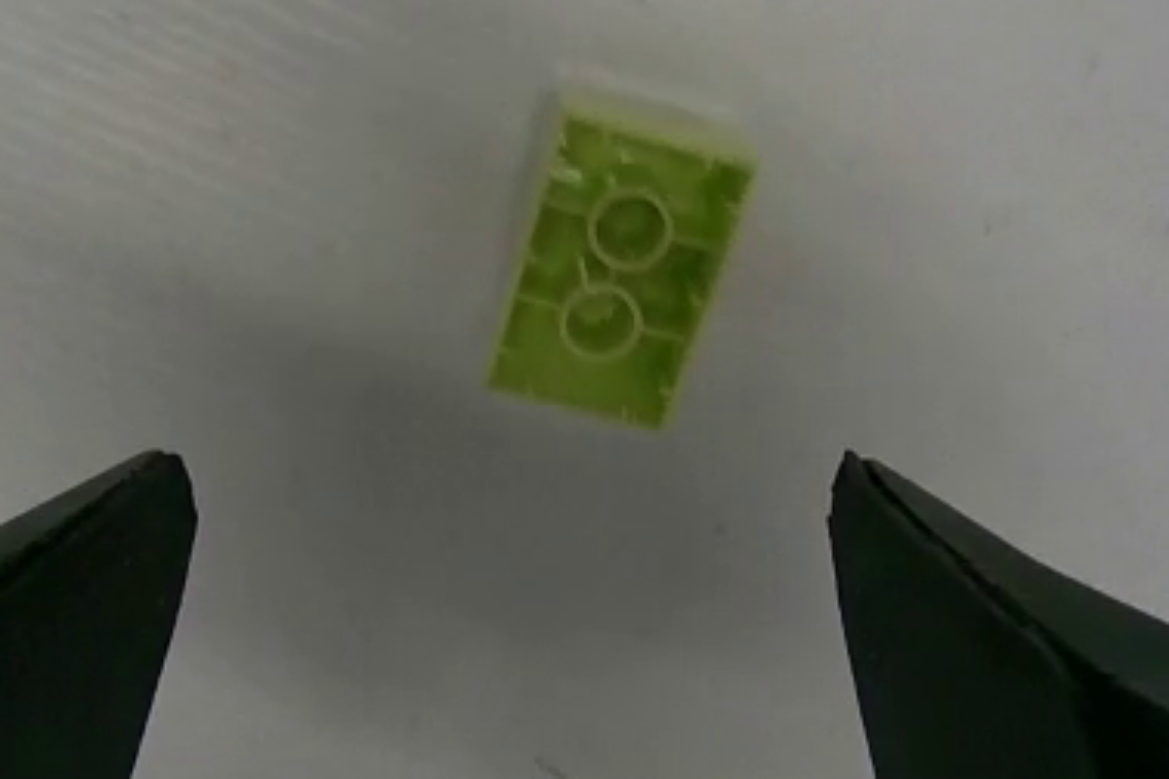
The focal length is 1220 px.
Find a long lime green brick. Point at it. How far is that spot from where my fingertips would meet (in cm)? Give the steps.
Where the fingertips would meet: at (509, 484), depth ≈ 14.9 cm
Long lime green brick: at (644, 183), depth ≈ 19.5 cm
Forward = object depth - fingertip depth = 19.5 - 14.9 = 4.6 cm
Right of the fingertips ≈ 2.0 cm
Down from the fingertips ≈ -4.3 cm
Total distance = √(forward² + right² + down²) = √(4.6² + 2.0² + (-4.3)²) = 6.6 cm
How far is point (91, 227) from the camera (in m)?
0.210
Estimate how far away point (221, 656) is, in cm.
24.3
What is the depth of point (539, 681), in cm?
24.7
